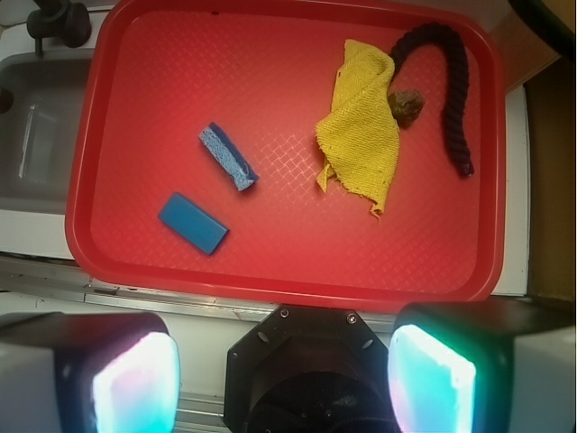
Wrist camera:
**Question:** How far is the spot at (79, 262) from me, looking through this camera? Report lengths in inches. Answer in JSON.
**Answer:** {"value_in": 10.5}

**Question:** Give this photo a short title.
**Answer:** Small Odds and Ends Beneath a Gripper

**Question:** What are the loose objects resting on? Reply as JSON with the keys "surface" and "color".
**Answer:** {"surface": "tray", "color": "red"}

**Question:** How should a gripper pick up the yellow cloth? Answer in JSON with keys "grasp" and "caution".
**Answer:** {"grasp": "pinch a raised fold of the fabric and lift straight up", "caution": "avoid catching the dark rope or the brown lump beside it"}

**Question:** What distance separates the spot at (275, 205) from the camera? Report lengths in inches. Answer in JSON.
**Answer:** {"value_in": 10.9}

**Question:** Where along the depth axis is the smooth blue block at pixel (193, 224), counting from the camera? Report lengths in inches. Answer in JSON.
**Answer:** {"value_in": 10.4}

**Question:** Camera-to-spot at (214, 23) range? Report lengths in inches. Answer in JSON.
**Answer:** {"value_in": 11.5}

